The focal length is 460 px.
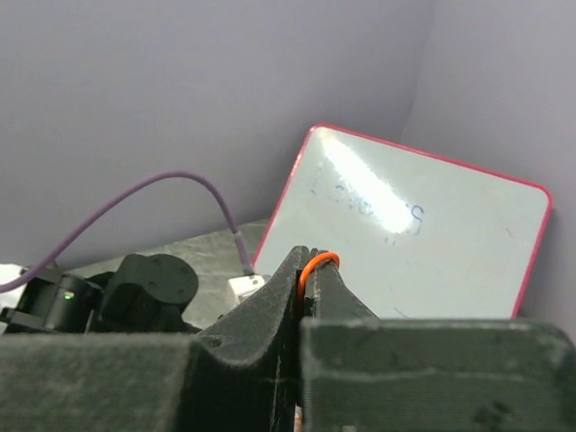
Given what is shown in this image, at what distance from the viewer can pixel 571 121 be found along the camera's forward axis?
628mm

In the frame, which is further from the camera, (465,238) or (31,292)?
(465,238)

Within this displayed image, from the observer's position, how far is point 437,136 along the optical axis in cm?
89.3

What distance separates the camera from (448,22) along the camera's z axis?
0.800 m

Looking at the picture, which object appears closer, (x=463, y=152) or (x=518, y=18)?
(x=518, y=18)

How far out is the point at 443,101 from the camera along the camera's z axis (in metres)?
0.856

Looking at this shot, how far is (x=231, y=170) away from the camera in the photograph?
2.761ft

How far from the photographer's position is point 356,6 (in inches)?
29.31

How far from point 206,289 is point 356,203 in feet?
0.946

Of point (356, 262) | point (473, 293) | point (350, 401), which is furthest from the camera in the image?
point (356, 262)

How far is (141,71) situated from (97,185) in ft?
0.656

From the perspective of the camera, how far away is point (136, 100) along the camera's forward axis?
2.242 feet

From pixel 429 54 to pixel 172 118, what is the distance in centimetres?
50.3

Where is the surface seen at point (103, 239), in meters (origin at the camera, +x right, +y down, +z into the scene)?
(-0.310, 0.040, 0.807)

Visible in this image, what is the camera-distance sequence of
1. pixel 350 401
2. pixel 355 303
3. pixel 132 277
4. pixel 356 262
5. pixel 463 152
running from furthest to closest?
1. pixel 463 152
2. pixel 356 262
3. pixel 132 277
4. pixel 355 303
5. pixel 350 401

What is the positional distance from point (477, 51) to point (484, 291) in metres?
0.410

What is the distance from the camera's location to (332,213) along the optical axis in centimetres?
77.0

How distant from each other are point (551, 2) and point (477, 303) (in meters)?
0.451

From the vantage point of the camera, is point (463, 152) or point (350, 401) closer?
point (350, 401)

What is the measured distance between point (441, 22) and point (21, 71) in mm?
680

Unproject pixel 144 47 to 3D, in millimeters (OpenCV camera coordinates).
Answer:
(-196, -232, 642)

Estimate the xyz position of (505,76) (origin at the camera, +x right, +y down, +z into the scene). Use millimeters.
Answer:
(358, -229, 712)

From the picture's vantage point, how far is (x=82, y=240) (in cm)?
79.1
